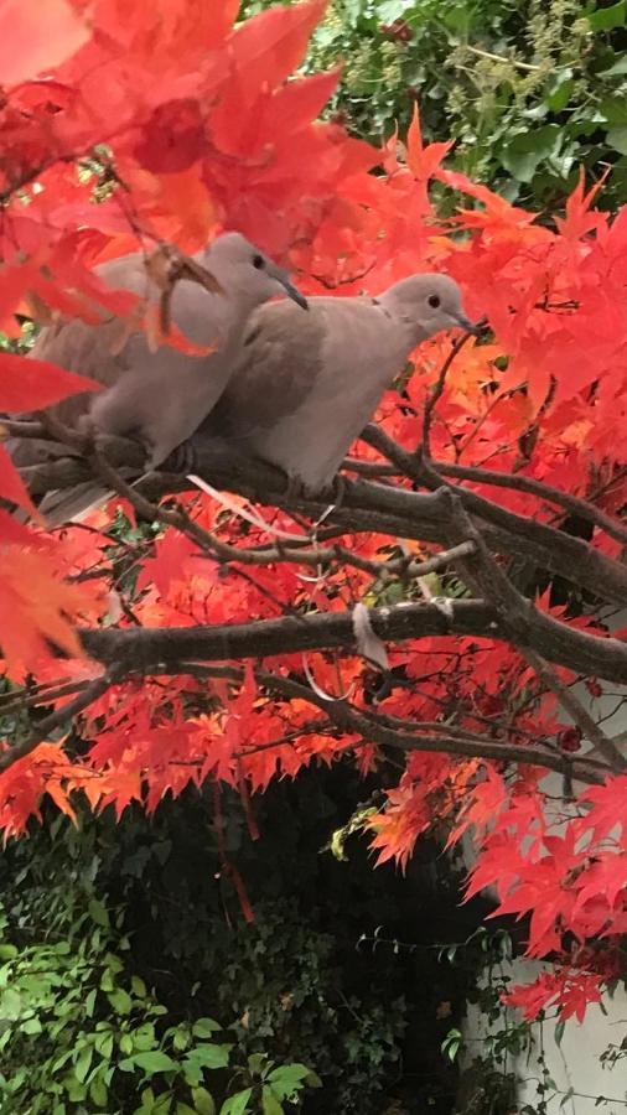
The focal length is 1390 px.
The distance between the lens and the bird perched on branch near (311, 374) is 75.4 centimetres.
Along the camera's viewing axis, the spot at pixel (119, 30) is 47.3 centimetres out.
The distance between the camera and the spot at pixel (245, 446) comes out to 77.0 centimetres.
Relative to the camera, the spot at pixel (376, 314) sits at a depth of 76.8 centimetres.
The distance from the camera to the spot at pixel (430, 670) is 108.2 centimetres.
